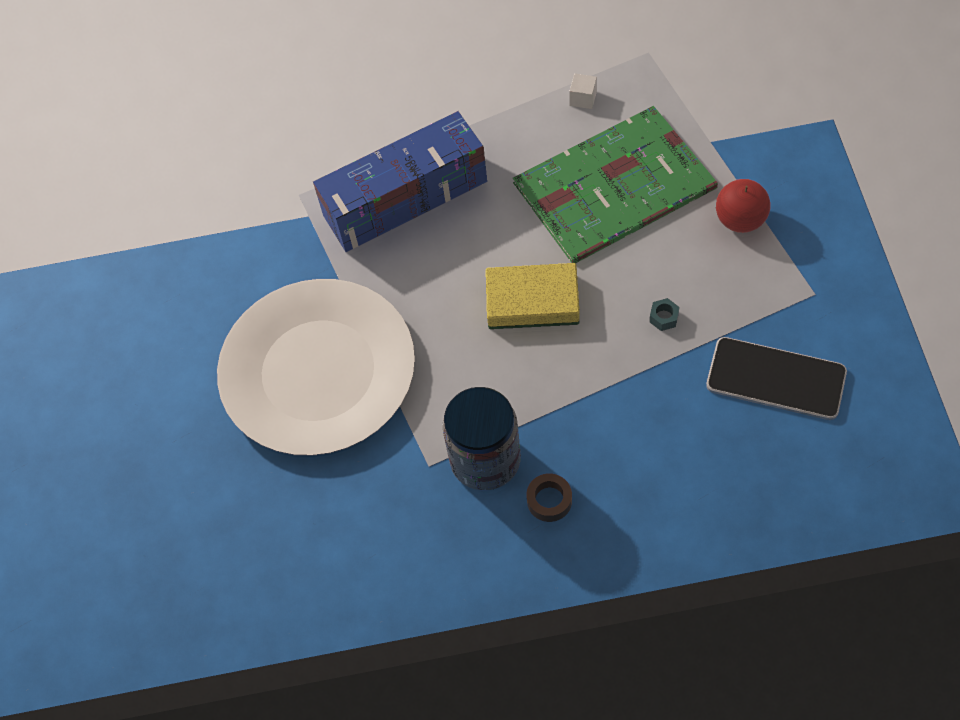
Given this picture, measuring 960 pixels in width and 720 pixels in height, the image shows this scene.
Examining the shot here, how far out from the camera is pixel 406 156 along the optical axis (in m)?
1.625

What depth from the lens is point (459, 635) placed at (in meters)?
1.021

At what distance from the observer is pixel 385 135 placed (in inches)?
114.46

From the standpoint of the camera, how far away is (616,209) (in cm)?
164.5

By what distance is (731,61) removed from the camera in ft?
9.642

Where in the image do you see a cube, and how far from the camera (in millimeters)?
[583, 91], 1711 millimeters

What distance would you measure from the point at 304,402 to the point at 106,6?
1947 millimetres

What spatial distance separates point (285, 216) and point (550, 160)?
124.5cm

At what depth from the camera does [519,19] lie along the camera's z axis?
9.969 ft

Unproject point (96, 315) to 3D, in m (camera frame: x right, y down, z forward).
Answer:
(-0.476, -0.055, 1.638)

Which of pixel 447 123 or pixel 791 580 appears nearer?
pixel 791 580

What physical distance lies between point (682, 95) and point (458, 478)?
5.429ft

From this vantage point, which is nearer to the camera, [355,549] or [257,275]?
[355,549]

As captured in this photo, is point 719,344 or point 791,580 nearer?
point 791,580

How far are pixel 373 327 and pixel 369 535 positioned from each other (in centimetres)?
26.2

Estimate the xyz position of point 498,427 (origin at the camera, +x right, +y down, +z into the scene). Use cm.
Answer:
(2.0, 7.2, 140.4)

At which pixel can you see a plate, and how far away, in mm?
(315, 366), 1577 mm

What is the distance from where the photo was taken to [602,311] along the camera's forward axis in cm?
159.1

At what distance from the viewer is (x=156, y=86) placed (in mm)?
3018
